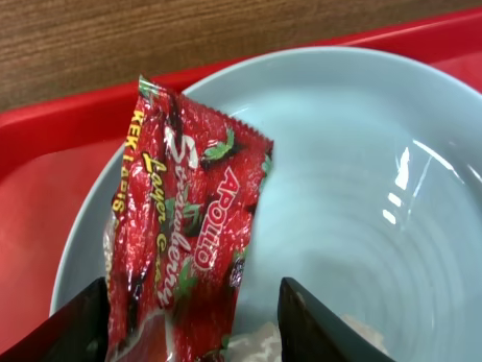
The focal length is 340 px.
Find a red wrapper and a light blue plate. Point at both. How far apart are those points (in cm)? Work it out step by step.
Red wrapper: at (196, 154), depth ~ 9.9 cm
Light blue plate: at (393, 221), depth ~ 13.2 cm
Gap across the image ~ 8.1 cm
Depth gap = 13.2 - 9.9 = 3.3 cm
Straight-line distance = sqrt(gap across the image**2 + depth gap**2) = sqrt(8.1**2 + 3.3**2) = 8.7 cm
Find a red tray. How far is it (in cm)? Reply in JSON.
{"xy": [0, 190], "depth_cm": 11.8}
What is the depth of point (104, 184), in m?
0.10
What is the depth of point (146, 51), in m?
0.13
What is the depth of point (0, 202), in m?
0.12
